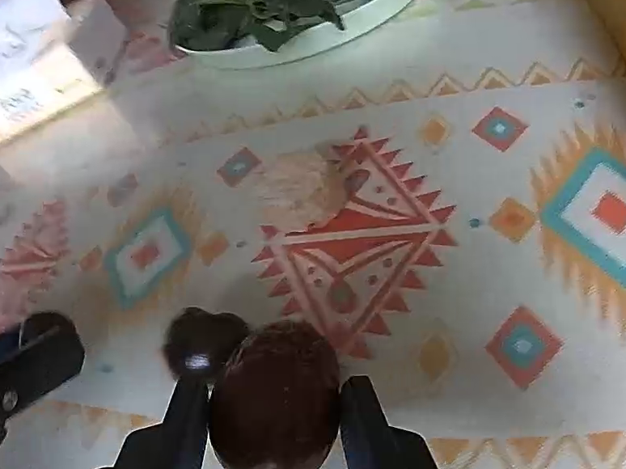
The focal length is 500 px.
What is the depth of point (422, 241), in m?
0.16
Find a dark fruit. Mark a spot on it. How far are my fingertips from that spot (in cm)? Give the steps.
Where the fingertips would meet: at (273, 396), depth ≈ 12.9 cm
Dark fruit: at (274, 407), depth ≈ 10.4 cm
Ahead = object depth - fingertip depth = 10.4 - 12.9 = -2.5 cm
Right of the fingertips ≈ 0.0 cm
Down from the fingertips ≈ -0.4 cm
Total distance = sqrt(ahead^2 + right^2 + down^2) = sqrt((-2.5)^2 + 0.0^2 + (-0.4)^2) = 2.5 cm
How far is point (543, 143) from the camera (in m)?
0.16
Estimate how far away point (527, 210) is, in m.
0.15
